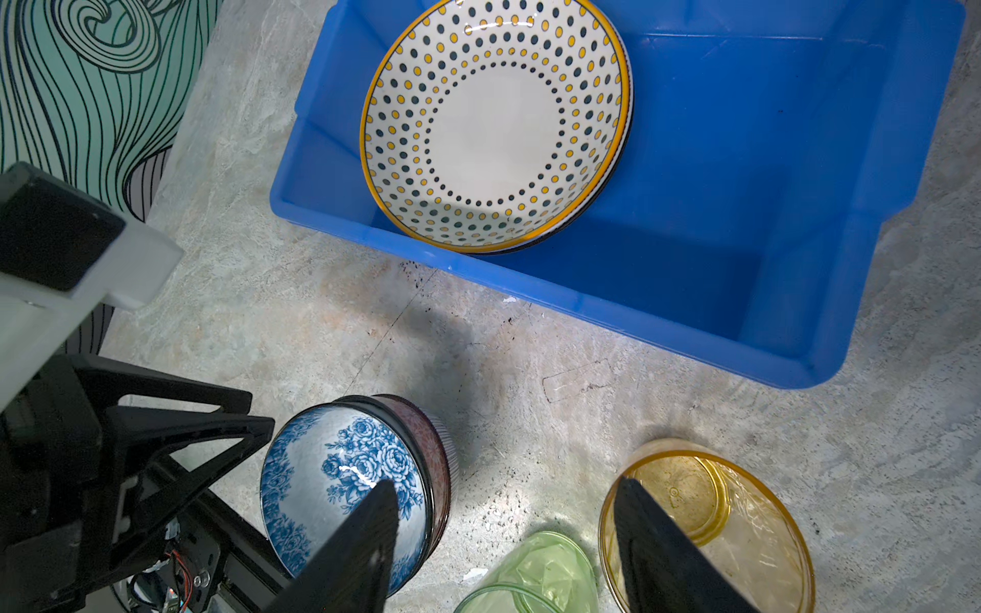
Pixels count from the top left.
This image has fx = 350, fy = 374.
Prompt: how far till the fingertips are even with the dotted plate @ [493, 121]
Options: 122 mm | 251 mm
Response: 251 mm

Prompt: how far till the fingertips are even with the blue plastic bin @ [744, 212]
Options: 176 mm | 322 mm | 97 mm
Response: 176 mm

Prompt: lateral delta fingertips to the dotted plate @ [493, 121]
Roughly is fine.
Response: 5 mm to the left

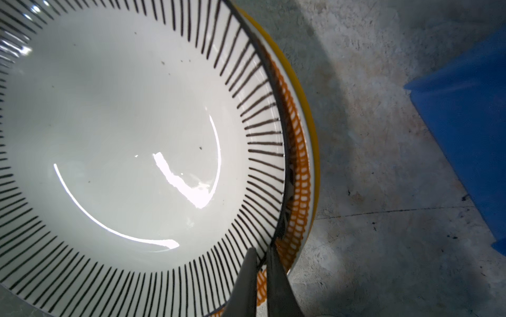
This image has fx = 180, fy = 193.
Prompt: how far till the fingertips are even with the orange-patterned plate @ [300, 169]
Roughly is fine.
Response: 10 mm

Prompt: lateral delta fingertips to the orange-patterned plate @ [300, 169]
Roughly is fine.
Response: 20 mm to the right

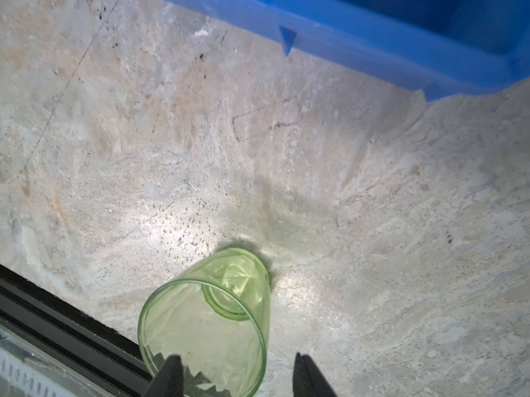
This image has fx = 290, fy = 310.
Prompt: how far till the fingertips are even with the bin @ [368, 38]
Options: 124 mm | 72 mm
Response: 72 mm

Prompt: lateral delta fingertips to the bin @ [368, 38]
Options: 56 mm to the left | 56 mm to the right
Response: 56 mm to the right

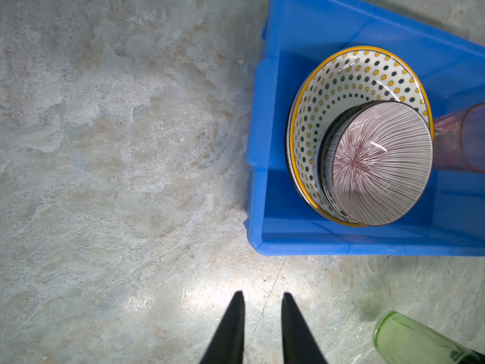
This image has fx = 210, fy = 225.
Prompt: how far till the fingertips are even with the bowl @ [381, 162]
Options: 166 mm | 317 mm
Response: 166 mm

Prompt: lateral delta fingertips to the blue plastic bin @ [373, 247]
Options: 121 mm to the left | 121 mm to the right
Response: 121 mm to the right

